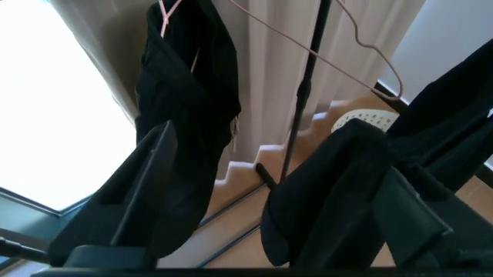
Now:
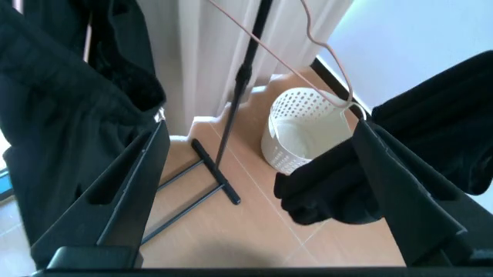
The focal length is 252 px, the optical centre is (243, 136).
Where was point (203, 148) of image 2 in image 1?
[267, 172]
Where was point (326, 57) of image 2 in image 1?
[388, 80]
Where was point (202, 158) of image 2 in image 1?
[266, 181]
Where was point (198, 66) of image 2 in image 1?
[263, 93]
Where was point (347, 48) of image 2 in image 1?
[411, 69]
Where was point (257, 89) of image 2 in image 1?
[318, 116]
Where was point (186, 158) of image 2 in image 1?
[251, 181]
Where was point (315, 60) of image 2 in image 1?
[377, 84]
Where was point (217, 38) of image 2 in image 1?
[279, 67]
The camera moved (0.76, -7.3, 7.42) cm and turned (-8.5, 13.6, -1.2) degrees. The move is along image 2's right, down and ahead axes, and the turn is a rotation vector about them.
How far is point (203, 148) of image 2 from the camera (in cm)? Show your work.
In image 1: (267, 172)
Lens distortion: small
Without the rotation = (267, 172) rotated by (8.5, -13.6, 1.2) degrees = (206, 134)
Parallax in y = 134 − 148 = -14 px
Pixels from centre = 134 − 136 = -2 px
Depth = (focal length × move down − pixels from centre × move ahead) / parallax = (252 × (-7.3) − (-2) × 7.42) / (-14) = (-1839.6 − (-14.84)) / (-14) = -1824.76 / (-14) = 130.3 cm
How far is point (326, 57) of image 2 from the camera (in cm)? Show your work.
In image 1: (388, 80)
Lens distortion: small
Without the rotation = (388, 80) rotated by (8.5, -13.6, 1.2) degrees = (322, 49)
Parallax in y = 49 − 57 = -8 px, too small to triangulate
Depth by eye ≈ 155.5 cm
